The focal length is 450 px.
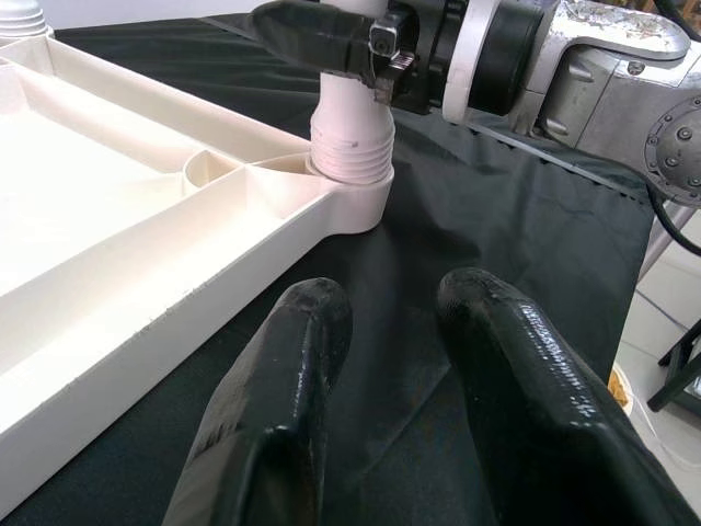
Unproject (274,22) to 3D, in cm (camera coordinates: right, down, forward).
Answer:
(-3.8, -11.3, 20.4)

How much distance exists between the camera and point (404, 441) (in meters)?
0.17

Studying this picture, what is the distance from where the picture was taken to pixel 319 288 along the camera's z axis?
0.284 ft

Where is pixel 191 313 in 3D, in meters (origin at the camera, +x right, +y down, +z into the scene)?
(-0.065, 0.019, 0.176)

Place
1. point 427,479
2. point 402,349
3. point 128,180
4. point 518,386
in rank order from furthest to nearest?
point 128,180 > point 402,349 > point 427,479 > point 518,386

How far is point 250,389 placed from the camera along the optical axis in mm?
62

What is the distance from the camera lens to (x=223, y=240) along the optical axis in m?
0.25

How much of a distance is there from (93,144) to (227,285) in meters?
0.18

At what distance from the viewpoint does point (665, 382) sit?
1050 millimetres

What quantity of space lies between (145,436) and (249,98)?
0.32 metres

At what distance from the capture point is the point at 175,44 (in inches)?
19.26

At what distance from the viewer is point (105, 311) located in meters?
0.20

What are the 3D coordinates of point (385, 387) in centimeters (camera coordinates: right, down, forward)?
(1.2, 5.1, 18.9)

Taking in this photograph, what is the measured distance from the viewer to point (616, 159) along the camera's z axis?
0.19m

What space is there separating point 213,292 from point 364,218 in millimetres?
117

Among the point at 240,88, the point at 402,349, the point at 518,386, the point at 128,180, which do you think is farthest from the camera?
the point at 240,88

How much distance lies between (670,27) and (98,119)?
1.051 ft

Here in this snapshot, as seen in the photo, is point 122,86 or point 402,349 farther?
point 122,86

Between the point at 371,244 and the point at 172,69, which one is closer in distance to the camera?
the point at 371,244

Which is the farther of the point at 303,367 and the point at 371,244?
the point at 371,244

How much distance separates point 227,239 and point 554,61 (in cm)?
18.2

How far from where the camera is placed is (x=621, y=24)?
17.7 cm

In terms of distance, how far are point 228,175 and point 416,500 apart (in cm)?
18.4
